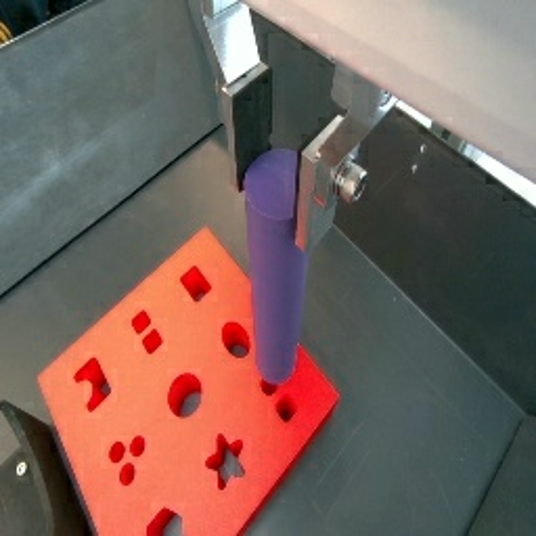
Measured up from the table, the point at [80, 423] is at 1.8 inches.
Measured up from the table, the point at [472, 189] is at 5.9 inches.
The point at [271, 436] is 1.9 inches above the table.
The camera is 15.1 inches above the table.
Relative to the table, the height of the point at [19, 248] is 0.9 inches.
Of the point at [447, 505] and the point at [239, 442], the point at [239, 442] is higher.
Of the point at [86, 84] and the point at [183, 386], the point at [183, 386] is lower.
